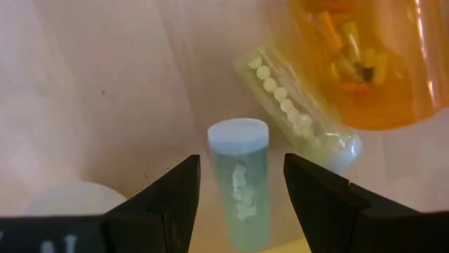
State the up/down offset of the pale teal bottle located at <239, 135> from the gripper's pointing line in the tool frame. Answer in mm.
16 mm up

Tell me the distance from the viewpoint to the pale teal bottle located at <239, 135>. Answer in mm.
99 mm

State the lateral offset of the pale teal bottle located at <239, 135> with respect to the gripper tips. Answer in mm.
4 mm left

